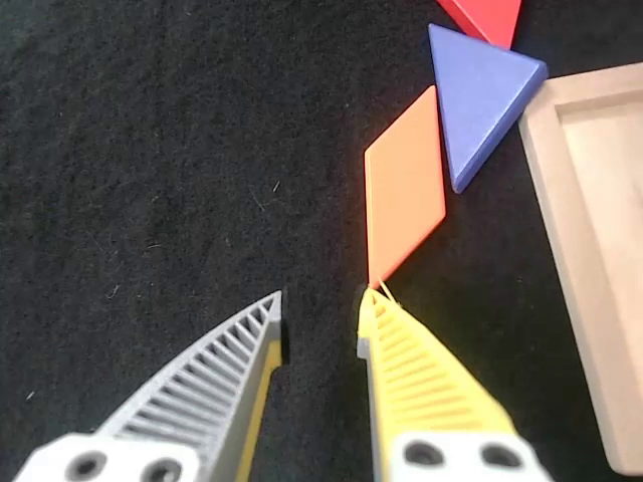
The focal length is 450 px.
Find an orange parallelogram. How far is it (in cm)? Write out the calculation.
Position in the image: (403, 192)
Edge pixels: (365, 188), (443, 185)
Size in the image = sqrt((443 - 365)**2 + (188 - 185)**2) = 78 px
Real size ~ 2.6 cm
Distance = focal length * real size / size in the image = 450 * 2.6 / 78 = 15.0 cm
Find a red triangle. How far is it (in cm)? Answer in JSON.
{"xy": [481, 15], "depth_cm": 16.4}
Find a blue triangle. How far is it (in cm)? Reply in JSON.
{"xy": [477, 100], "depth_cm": 15.4}
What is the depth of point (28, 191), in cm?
17.6
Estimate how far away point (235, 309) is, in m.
0.15
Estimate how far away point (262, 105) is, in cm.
17.1
